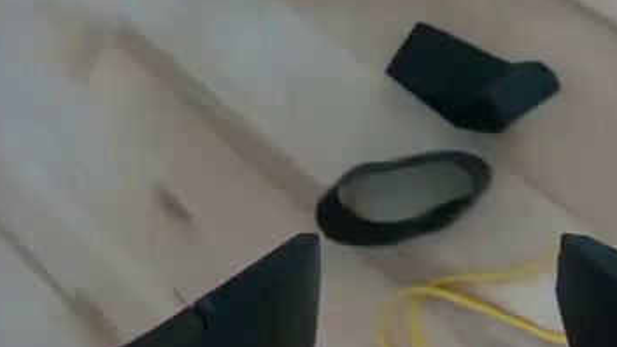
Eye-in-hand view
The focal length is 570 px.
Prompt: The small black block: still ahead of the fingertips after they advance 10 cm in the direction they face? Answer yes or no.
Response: No.

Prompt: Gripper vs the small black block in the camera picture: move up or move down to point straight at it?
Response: The answer is up.

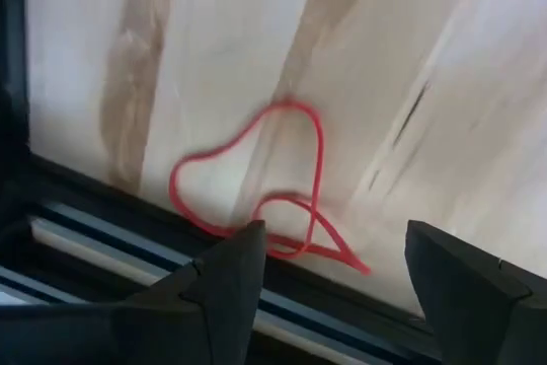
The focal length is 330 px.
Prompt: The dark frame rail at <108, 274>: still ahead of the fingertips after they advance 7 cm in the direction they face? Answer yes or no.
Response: No.

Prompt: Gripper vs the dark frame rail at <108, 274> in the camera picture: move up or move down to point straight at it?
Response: The answer is down.

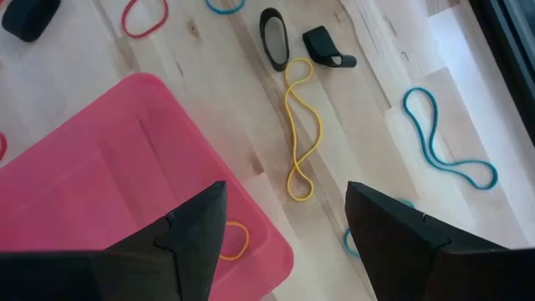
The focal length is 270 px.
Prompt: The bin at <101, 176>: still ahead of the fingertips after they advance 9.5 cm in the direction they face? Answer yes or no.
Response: Yes.

